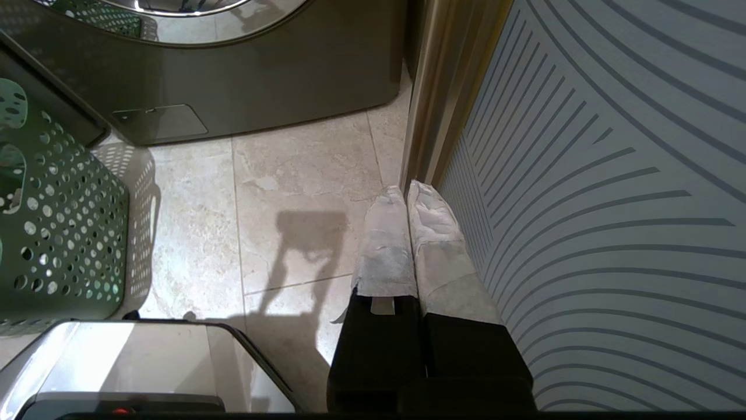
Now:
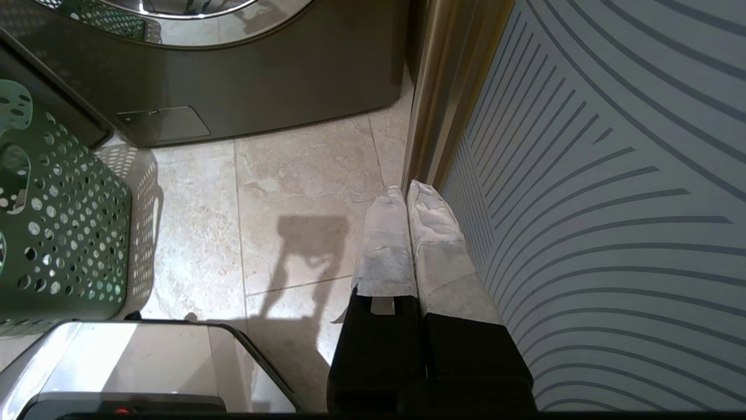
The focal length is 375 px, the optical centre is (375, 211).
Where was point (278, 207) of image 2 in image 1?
[276, 206]
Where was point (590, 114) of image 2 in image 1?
[590, 114]
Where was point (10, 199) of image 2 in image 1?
[6, 199]
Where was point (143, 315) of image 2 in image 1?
[141, 314]
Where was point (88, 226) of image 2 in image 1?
[85, 225]
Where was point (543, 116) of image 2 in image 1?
[542, 115]
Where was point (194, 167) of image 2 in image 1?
[191, 166]
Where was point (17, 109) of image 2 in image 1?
[12, 107]
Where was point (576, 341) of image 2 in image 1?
[575, 341]
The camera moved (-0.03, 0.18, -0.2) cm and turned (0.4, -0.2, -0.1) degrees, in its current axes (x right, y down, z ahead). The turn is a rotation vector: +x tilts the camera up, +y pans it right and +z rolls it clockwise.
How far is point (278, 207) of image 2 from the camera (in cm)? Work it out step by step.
Match in image 1: (276, 206)
Lens distortion: small
Corrected for the turn = (276, 206) rotated by (-0.4, 0.2, 0.1) degrees = (277, 208)
Disparity in x = 277 - 278 = -1 px, too small to triangulate
Depth ≈ 88.4 cm
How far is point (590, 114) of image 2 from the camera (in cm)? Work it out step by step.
Match in image 1: (590, 114)
Lens distortion: small
Corrected for the turn = (590, 114) rotated by (-0.4, 0.2, 0.1) degrees = (592, 117)
Disparity in y = 117 - 114 = 3 px, too small to triangulate
Depth ≈ 20.1 cm
